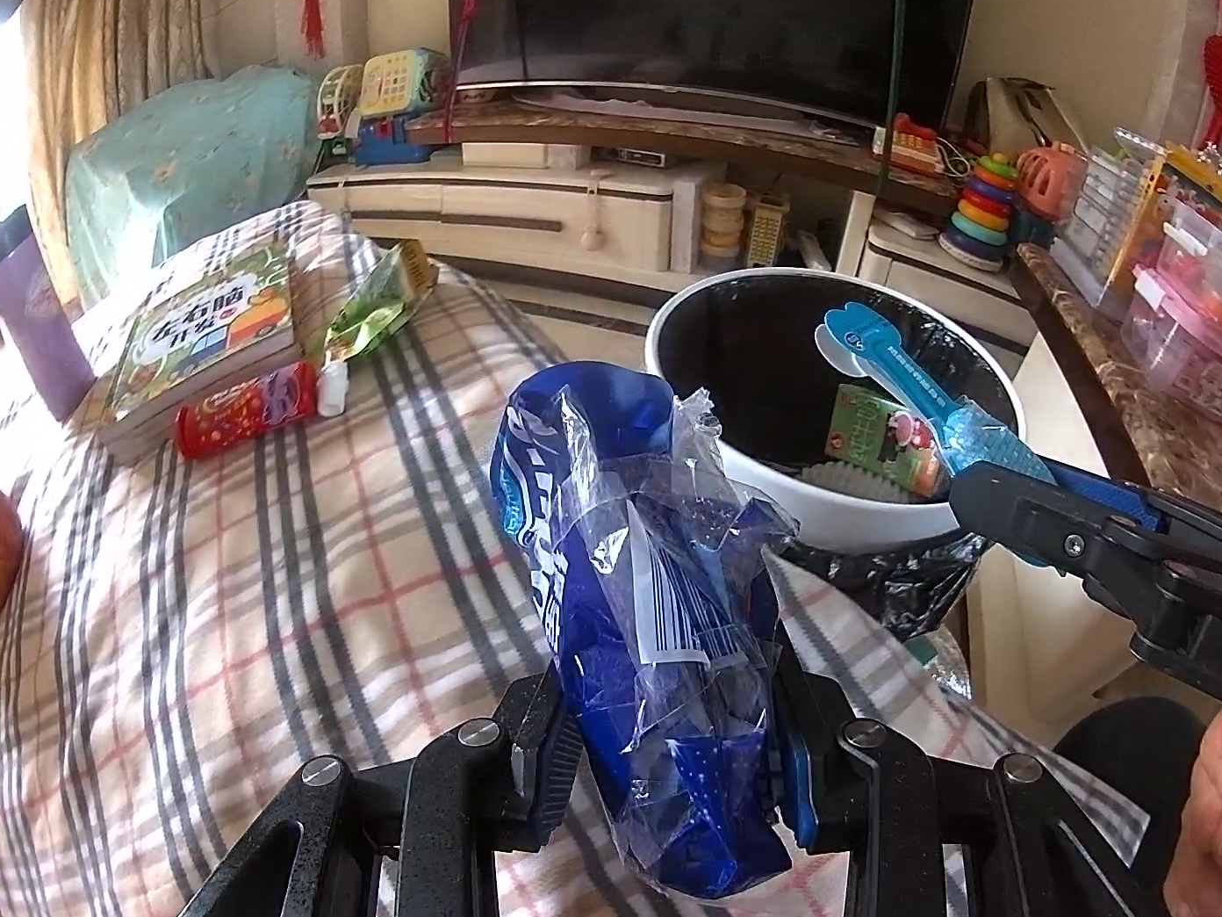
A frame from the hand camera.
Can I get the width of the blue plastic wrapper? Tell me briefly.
Best guess: 38 millimetres.
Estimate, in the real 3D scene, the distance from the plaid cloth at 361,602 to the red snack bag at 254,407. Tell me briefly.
It comes to 136 millimetres.
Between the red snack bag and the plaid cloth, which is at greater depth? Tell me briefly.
My answer is the red snack bag.
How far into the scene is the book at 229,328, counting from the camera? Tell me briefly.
Maybe 258 millimetres.
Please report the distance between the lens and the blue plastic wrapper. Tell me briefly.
84 millimetres, roughly.
